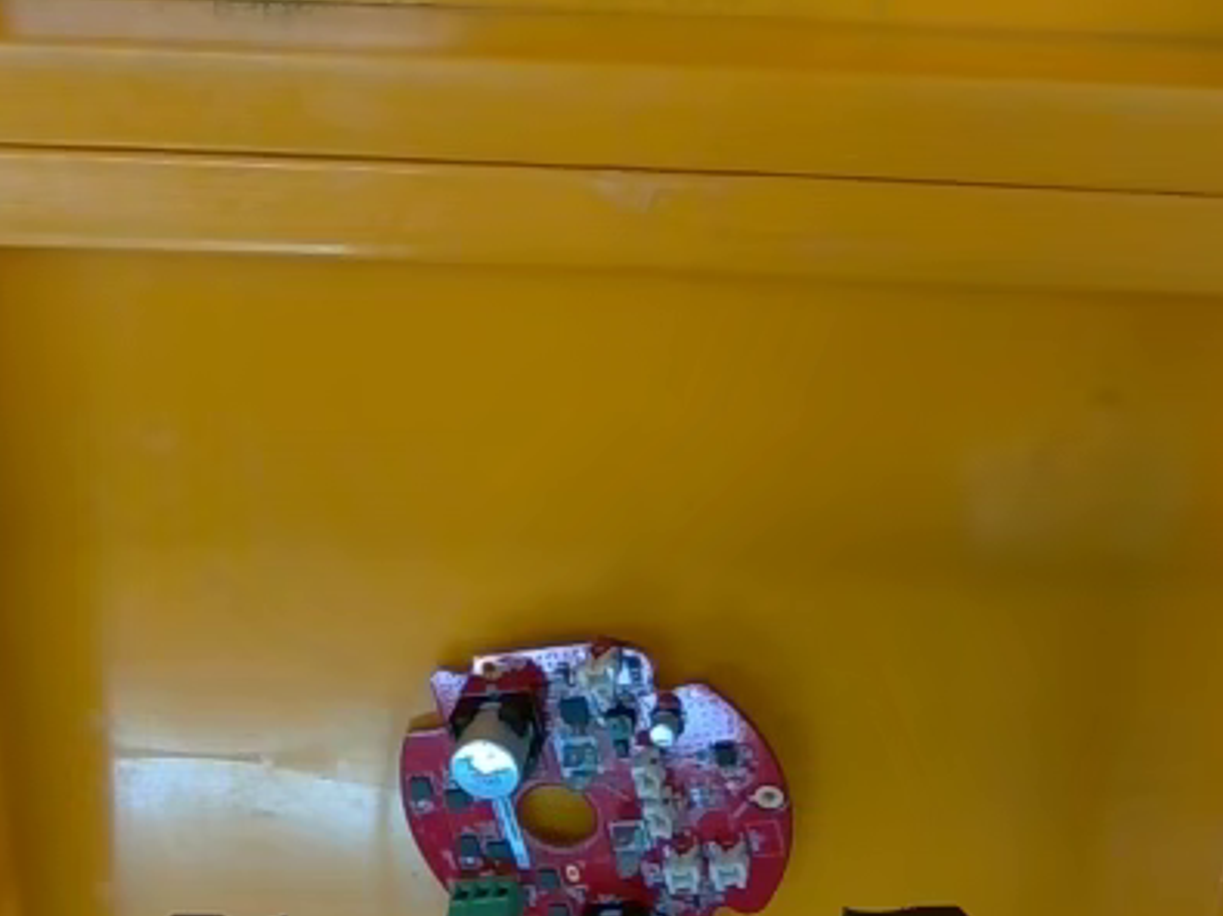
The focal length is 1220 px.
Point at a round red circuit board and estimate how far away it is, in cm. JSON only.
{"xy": [592, 818], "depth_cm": 28.6}
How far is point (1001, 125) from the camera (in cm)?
17.7
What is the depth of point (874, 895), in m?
0.30
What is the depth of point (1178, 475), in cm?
26.4
